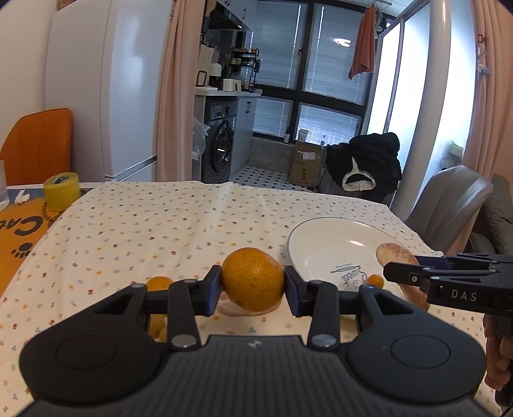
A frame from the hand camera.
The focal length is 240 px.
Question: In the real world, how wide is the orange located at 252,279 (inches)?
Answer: about 1.4 in

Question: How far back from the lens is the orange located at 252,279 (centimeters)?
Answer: about 12.8 cm

